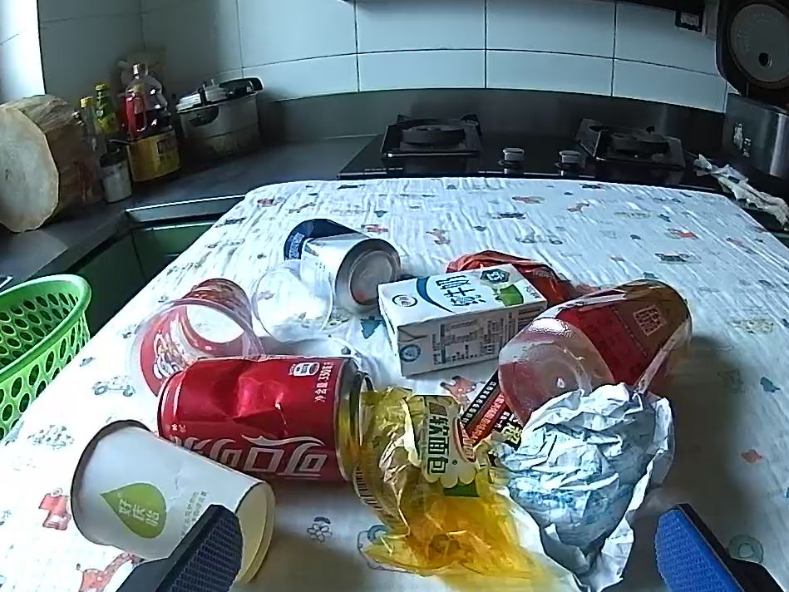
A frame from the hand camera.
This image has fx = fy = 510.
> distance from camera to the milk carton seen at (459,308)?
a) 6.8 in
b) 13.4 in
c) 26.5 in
b
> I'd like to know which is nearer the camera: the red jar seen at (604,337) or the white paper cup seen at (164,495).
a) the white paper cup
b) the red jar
a
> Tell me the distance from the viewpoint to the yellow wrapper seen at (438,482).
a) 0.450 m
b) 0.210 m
b
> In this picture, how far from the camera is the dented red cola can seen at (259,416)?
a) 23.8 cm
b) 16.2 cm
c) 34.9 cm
a
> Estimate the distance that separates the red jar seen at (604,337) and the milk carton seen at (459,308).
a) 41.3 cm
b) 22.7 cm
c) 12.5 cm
c
